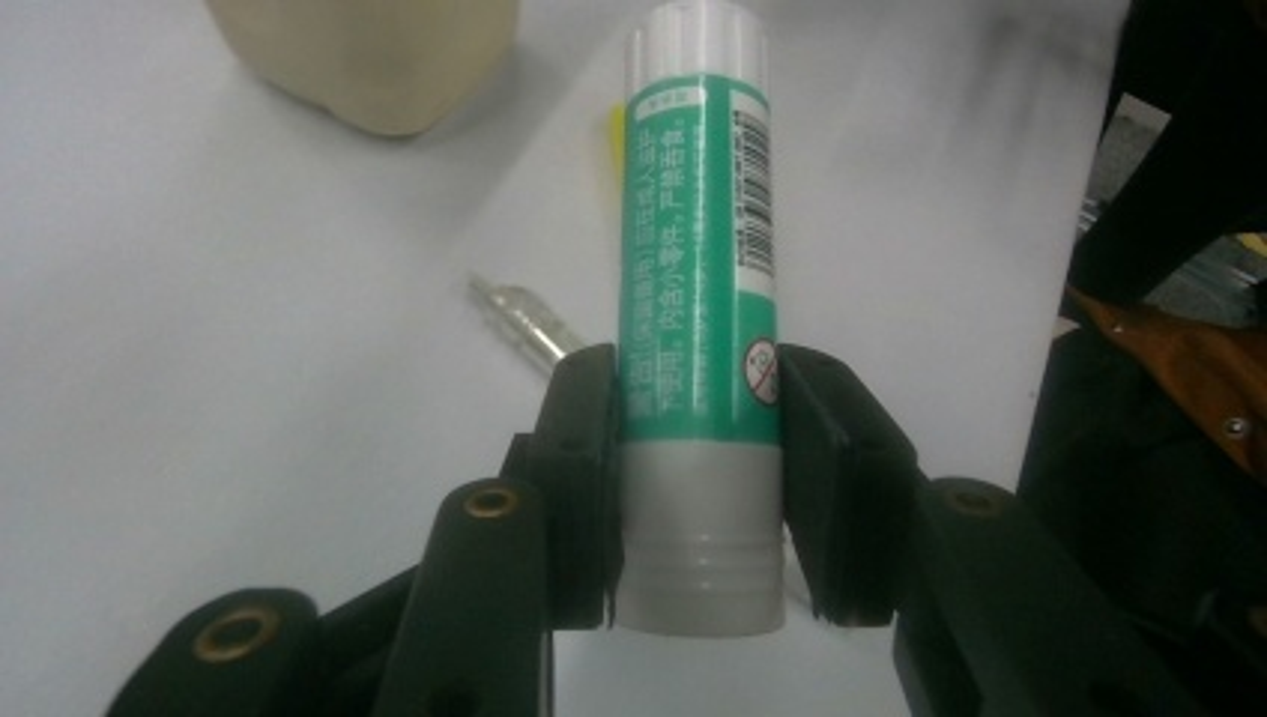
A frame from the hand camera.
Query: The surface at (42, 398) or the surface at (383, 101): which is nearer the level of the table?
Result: The surface at (42, 398) is lower.
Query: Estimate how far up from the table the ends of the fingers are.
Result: The drop is 8.0 centimetres.
